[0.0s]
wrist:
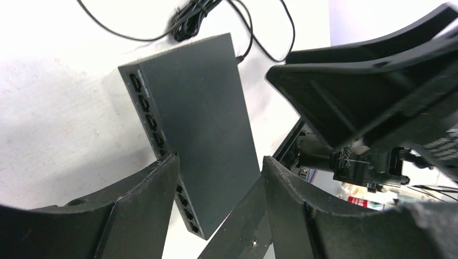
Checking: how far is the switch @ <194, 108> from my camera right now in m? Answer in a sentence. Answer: That's 0.177m.
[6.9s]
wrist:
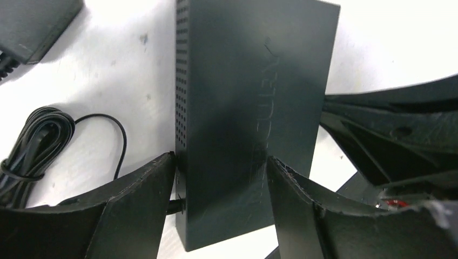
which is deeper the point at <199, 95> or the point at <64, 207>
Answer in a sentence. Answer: The point at <199, 95> is further.
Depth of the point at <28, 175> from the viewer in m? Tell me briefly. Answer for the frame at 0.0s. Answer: Around 0.123m.
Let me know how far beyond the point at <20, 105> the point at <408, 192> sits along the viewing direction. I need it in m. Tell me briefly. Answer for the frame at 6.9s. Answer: 0.025m farther.
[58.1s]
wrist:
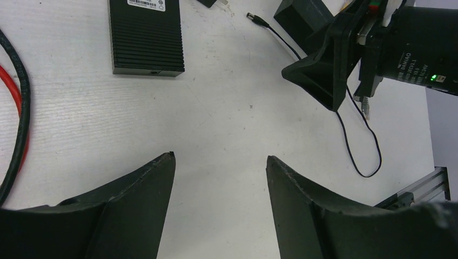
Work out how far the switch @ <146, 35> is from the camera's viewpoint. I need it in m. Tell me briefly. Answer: Around 0.223m.
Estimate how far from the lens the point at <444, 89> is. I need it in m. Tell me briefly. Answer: Around 0.176m.
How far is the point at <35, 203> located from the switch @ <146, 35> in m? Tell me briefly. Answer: Roughly 0.177m in a straight line.
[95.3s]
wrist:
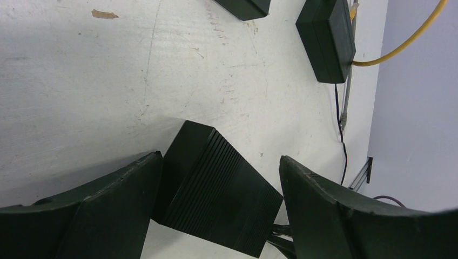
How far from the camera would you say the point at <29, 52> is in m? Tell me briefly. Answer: Estimated at 0.097m.
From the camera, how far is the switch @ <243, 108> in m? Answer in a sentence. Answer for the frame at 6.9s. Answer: I'd estimate 0.137m.
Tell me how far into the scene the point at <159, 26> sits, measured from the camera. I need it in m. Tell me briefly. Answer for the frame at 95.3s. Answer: Estimated at 0.138m.
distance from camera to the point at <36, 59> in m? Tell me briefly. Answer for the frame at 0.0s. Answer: Close to 0.121m.
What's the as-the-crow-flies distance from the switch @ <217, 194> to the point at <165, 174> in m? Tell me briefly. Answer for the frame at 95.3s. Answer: Estimated: 0.038m.
